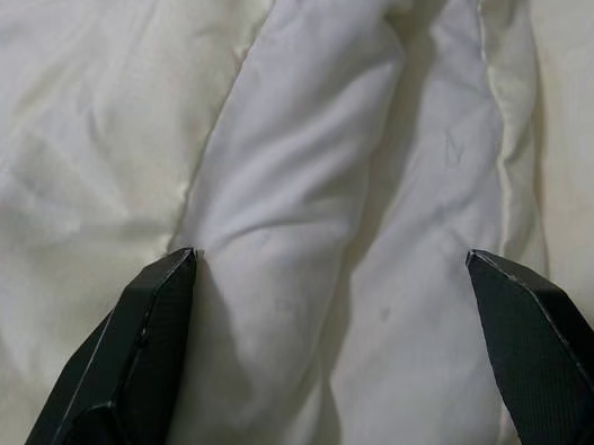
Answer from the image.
From where the picture was taken, the surface at (499, 229) is about 4.8 inches away.
From where the picture was taken, the surface at (169, 400) is about 3.4 inches away.
From where the picture was taken, the surface at (30, 272) is about 4.0 inches away.
From where the picture was taken, the surface at (247, 305) is about 3.9 inches away.
From where the picture was taken, the surface at (53, 281) is about 4.1 inches away.
From where the picture was taken, the surface at (389, 325) is about 4.4 inches away.
The surface at (440, 74) lies at roughly 5.7 inches from the camera.
